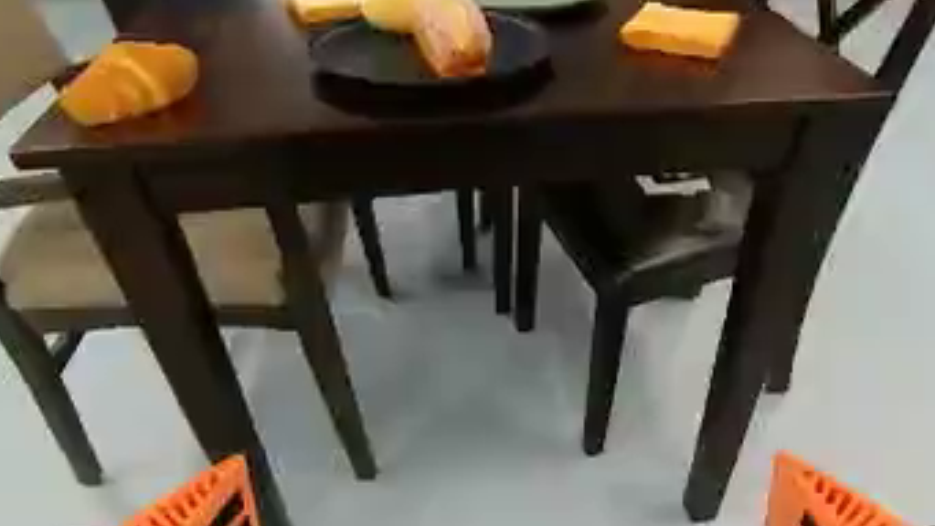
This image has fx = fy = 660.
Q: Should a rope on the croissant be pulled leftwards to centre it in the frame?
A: No.
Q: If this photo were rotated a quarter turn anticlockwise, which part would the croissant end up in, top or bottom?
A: Bottom.
